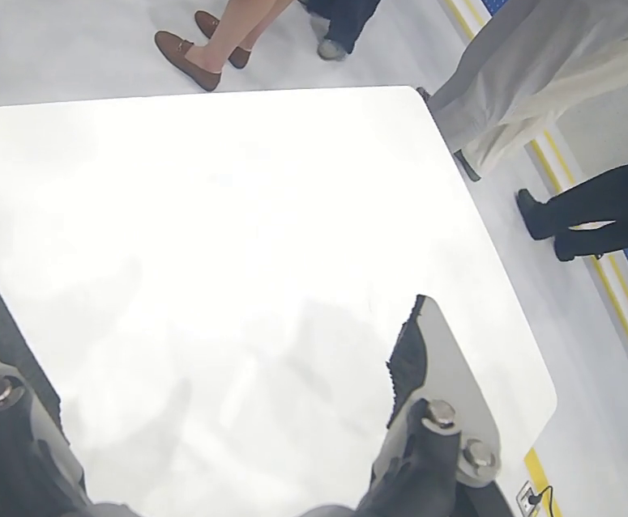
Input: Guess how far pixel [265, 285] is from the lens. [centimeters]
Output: About 39.2 cm
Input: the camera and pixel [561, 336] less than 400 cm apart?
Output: Yes
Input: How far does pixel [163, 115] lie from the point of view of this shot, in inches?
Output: About 14.5 in
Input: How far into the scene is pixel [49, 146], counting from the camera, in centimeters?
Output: About 28.4 cm
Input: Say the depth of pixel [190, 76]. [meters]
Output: About 1.222 m
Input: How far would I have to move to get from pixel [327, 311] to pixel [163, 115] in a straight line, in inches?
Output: About 10.5 in
